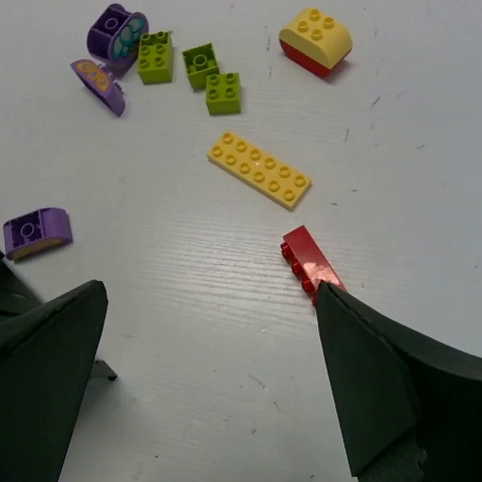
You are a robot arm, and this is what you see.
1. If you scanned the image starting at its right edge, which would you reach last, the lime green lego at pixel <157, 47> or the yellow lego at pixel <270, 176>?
the lime green lego
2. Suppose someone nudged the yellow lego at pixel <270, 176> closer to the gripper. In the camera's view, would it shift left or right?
left
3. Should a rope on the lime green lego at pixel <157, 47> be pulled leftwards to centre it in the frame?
no
